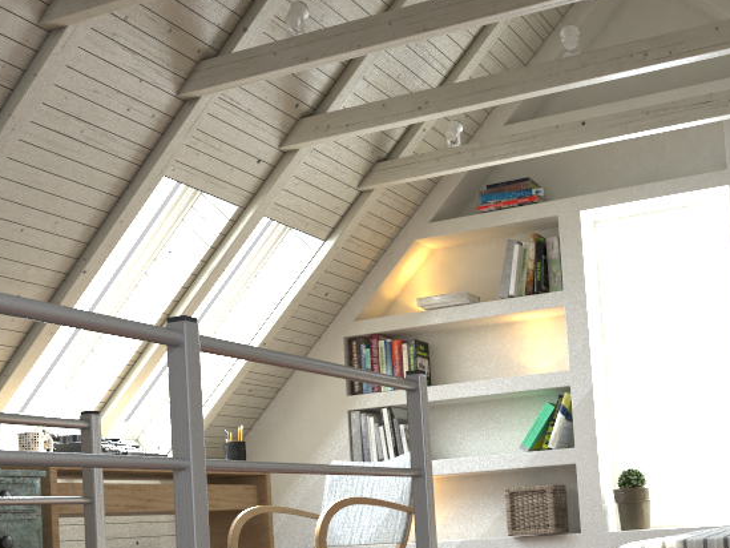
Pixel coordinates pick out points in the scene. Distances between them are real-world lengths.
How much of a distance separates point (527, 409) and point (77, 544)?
1.96m

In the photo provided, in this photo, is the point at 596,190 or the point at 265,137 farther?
the point at 596,190

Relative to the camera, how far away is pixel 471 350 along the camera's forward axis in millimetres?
5209

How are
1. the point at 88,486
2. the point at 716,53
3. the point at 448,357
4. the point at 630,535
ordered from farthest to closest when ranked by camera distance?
the point at 448,357 → the point at 630,535 → the point at 716,53 → the point at 88,486

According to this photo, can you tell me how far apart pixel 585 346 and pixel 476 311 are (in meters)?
0.51

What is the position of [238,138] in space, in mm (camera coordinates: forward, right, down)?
(4048, -422, -444)

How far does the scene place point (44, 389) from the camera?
448 centimetres

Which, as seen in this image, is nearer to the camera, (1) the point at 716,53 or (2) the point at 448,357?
(1) the point at 716,53

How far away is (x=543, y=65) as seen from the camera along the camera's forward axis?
3.83 meters

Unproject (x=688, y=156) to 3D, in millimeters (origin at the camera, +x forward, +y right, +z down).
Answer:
(4923, 1341, -482)

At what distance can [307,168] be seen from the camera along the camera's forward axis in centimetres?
444

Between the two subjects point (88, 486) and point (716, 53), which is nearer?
point (88, 486)

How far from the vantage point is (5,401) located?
3.96 metres

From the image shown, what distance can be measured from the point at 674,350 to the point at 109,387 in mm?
2350

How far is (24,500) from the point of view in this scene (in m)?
2.38

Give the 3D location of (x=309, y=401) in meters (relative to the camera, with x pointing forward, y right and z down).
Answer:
(5.31, -0.25, 0.58)

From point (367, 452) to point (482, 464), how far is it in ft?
1.81

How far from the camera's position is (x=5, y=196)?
3.46 meters

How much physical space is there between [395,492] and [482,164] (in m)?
1.33

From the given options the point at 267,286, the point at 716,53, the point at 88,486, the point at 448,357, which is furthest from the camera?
the point at 448,357

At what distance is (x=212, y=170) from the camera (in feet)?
13.3

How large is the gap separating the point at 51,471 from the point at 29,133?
1.04m

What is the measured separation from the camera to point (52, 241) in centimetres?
371
